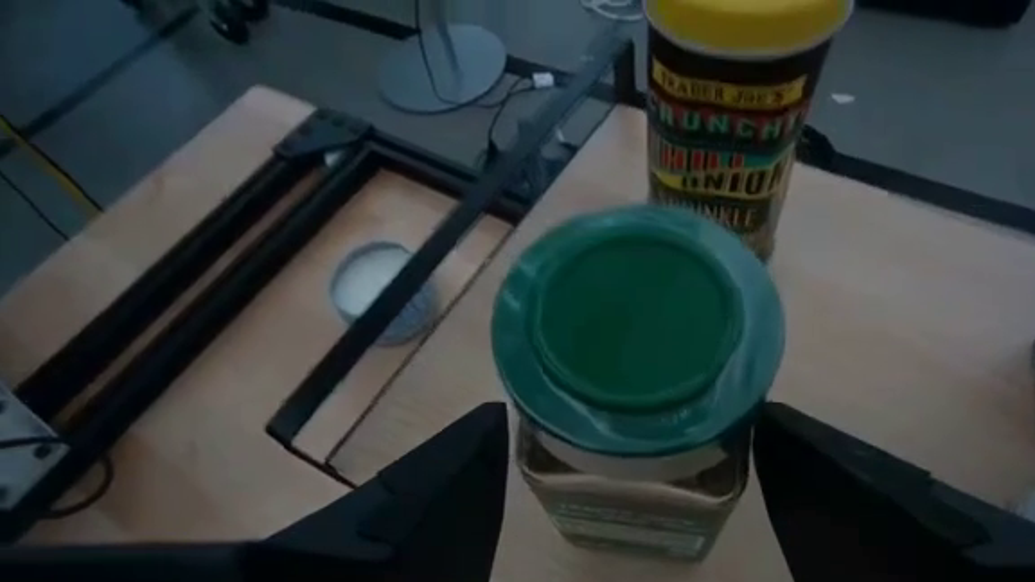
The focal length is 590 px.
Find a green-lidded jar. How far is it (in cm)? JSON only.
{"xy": [636, 320], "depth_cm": 8.7}
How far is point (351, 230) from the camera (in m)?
0.44
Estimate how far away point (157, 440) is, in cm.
37.1
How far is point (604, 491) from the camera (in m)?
0.10
